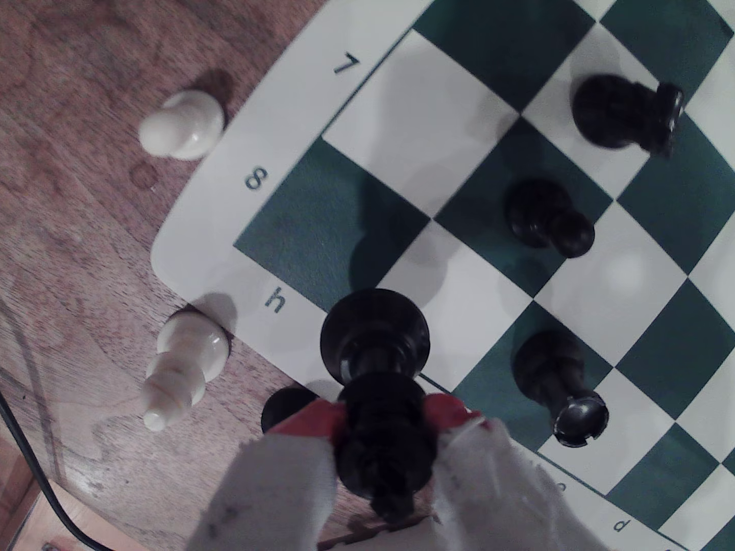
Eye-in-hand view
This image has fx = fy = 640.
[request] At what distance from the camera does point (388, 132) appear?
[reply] 15.1 centimetres
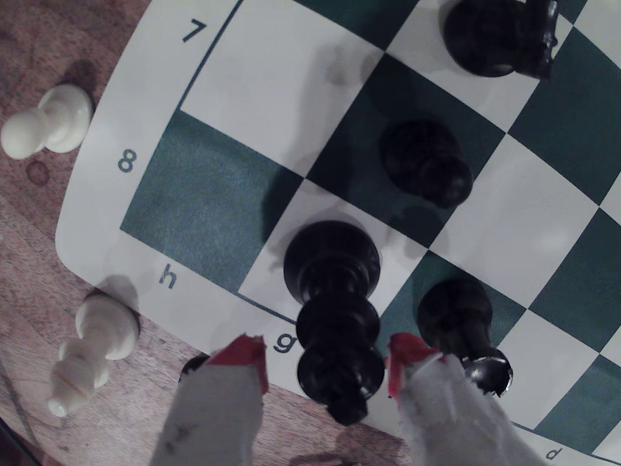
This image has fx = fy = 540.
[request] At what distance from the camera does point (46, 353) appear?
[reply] 15.0 centimetres
